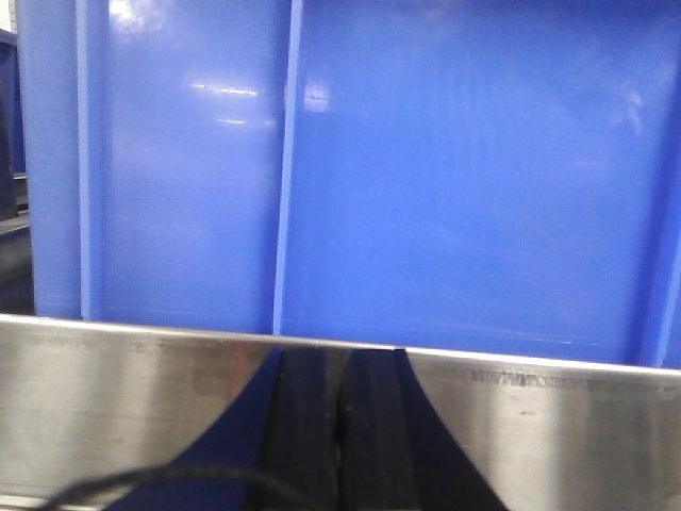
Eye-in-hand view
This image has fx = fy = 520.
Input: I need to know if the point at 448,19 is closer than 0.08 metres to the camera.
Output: No.
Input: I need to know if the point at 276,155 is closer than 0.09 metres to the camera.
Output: No.
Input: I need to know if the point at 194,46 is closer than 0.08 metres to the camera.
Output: No.
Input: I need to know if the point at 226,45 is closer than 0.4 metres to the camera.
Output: Yes.
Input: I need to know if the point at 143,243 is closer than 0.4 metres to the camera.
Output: Yes.
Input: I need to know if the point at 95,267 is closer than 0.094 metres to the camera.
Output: No.
